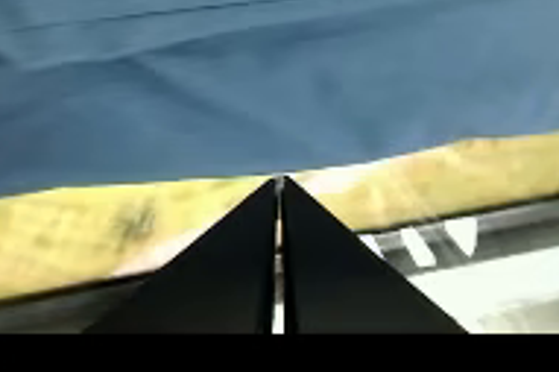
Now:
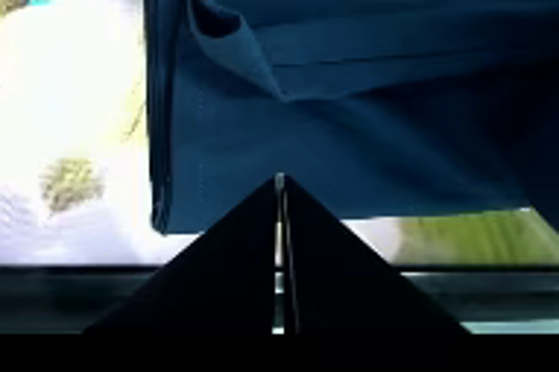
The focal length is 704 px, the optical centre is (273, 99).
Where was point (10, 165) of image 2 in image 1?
out of view
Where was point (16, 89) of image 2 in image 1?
out of view
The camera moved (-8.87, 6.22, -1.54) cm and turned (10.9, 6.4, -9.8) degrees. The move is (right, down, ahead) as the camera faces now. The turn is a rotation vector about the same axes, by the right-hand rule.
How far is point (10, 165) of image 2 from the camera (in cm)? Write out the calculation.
In image 1: out of view, so can't triangulate
Depth ~ 32.8 cm
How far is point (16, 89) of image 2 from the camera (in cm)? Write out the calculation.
In image 1: out of view, so can't triangulate
Depth ~ 32.0 cm
